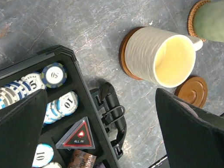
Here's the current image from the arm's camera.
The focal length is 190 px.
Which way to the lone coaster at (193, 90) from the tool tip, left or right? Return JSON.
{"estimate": "right"}
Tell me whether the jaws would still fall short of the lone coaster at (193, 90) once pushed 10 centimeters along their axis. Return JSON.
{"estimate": true}
